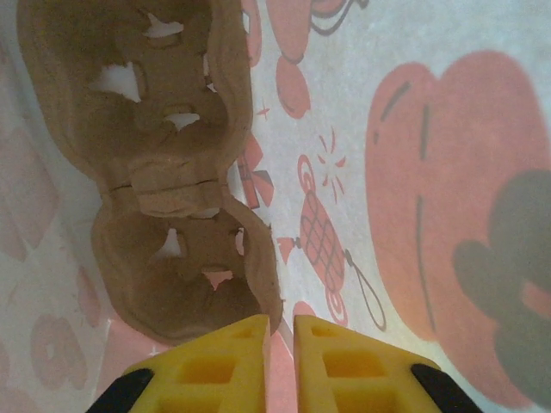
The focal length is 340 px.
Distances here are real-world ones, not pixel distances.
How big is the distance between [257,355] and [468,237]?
0.152 feet

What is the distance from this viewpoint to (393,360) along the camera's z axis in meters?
0.066

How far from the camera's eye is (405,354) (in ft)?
0.222

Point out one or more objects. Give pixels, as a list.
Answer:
- brown cardboard cup tray [168,181]

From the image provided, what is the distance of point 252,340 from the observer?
0.075 meters

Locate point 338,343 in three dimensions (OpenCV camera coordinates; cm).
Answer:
(1.3, 3.0, 7.2)

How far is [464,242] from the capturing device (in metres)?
0.061

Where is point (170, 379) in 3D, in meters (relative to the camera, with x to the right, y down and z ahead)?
(-0.019, 0.031, 0.060)

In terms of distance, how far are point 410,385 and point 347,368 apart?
16 millimetres

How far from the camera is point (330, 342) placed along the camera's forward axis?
73mm

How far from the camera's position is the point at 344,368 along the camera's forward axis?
7.2 cm

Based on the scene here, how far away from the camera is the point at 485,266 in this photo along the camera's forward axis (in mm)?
58

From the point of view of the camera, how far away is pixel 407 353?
68 mm
